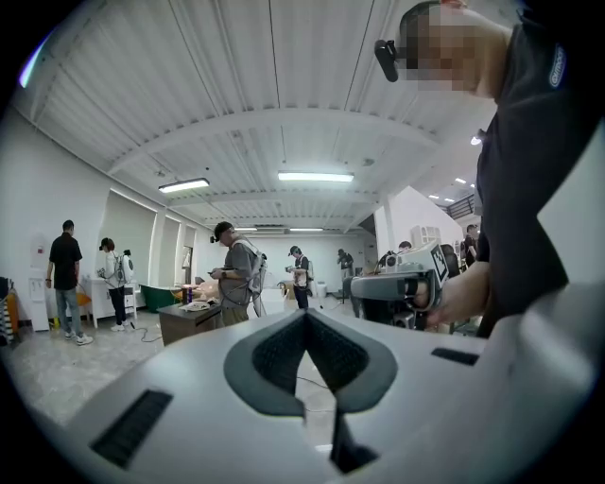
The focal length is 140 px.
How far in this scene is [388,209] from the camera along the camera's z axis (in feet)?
8.911

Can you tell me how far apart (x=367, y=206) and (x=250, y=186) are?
297.2 centimetres

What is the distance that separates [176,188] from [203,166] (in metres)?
0.656

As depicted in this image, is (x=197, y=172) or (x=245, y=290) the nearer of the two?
(x=245, y=290)

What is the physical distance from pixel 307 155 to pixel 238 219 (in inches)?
142.39

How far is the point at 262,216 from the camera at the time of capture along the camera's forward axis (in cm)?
466.2

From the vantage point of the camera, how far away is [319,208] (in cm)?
412.6

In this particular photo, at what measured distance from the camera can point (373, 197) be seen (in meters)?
3.148

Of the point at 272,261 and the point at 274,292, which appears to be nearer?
the point at 274,292

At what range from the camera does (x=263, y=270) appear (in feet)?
4.777

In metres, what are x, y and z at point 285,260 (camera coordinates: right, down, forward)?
(-0.682, 0.729, 5.235)

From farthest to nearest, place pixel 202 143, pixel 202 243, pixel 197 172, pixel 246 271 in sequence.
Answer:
1. pixel 202 243
2. pixel 197 172
3. pixel 202 143
4. pixel 246 271

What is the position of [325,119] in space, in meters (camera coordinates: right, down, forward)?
(0.236, -1.286, 1.228)

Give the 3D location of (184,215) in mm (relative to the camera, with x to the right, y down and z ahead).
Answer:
(-3689, -808, 3649)

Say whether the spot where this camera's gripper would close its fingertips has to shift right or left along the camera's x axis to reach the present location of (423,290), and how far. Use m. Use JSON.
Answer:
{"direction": "right", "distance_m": 0.156}

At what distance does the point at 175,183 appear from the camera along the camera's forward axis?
189.6cm

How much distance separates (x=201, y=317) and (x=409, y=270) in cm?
156.8

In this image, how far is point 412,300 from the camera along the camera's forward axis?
0.164 metres

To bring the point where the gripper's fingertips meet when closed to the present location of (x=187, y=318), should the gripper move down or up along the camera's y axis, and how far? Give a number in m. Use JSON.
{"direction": "down", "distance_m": 0.615}

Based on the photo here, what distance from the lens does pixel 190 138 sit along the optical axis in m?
1.226

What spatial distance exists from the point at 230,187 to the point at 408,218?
14.528 feet

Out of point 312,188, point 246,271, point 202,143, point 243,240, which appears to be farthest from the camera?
point 312,188

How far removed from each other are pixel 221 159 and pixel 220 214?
108.79 inches

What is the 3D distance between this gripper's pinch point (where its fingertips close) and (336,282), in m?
5.779

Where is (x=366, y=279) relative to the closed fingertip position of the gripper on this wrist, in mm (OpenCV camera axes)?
(63, -10, 39)

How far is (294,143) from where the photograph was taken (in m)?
1.754

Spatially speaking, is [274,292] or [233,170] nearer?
[233,170]
